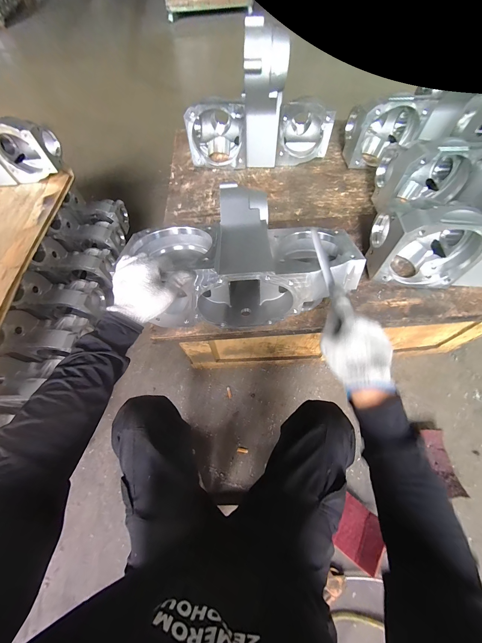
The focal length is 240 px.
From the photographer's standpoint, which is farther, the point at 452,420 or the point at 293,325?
the point at 452,420

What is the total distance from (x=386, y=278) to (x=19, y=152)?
1252mm

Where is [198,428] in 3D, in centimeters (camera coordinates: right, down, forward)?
(-16.6, 41.5, 93.4)

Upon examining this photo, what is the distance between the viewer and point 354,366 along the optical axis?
1.039ft

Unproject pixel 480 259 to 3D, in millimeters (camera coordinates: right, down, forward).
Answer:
(504, -130, 504)

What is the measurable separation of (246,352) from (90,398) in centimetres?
65.1

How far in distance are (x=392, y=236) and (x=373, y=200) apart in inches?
12.35

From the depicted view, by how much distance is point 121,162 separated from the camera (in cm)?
156.3

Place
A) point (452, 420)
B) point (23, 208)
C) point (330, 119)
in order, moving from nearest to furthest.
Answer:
point (330, 119) → point (23, 208) → point (452, 420)

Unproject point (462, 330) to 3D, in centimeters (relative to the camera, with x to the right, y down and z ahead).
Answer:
(79.9, 3.3, 86.7)

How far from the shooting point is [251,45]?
56.8 cm

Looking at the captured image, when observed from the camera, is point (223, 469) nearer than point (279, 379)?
Yes

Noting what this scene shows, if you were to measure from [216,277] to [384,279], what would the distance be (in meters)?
0.419

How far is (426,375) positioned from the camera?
100.6 cm

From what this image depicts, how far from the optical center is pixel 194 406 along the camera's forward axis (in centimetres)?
97.8

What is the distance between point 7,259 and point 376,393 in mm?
977

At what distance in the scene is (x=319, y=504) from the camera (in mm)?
446

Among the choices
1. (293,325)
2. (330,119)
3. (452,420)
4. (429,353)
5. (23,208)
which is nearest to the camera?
(293,325)

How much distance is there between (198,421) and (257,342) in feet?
1.333

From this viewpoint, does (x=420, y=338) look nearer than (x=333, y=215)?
No

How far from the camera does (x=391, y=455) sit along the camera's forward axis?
0.279m

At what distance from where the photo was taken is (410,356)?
101.2 centimetres

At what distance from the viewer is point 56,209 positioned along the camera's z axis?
0.789 m
